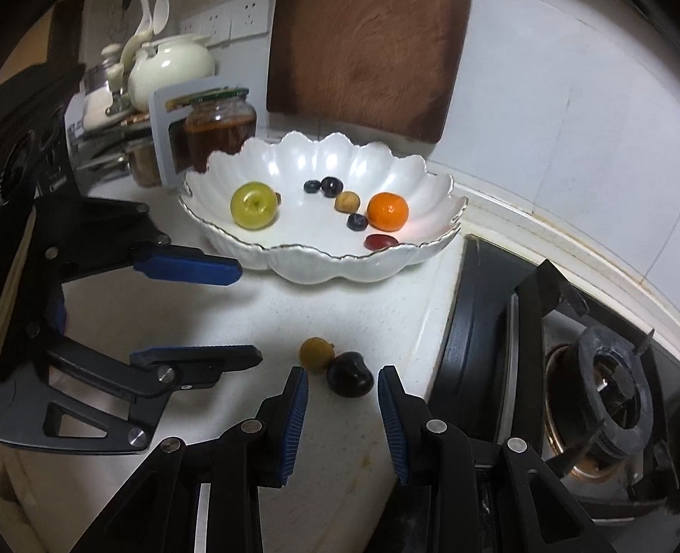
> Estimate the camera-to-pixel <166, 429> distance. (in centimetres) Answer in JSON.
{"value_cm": 13.1}
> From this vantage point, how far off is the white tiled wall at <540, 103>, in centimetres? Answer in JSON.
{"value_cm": 22.4}
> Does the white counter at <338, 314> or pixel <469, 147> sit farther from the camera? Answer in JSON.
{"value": "pixel <469, 147>"}
